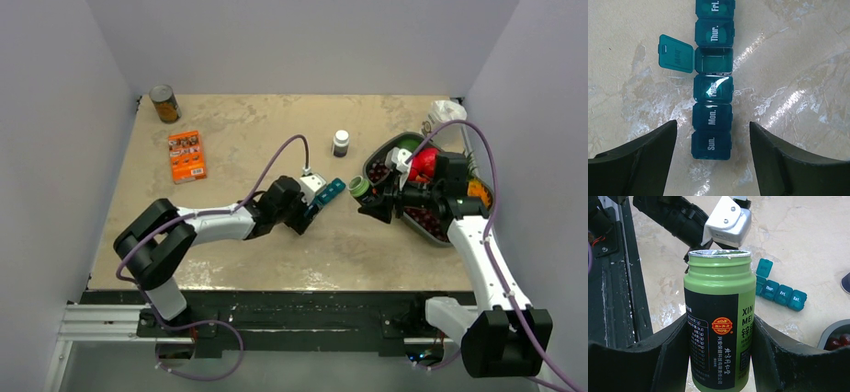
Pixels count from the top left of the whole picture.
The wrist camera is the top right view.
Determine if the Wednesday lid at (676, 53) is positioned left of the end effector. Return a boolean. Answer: True
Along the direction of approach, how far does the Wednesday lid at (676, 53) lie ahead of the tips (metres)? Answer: 0.046 metres ahead.
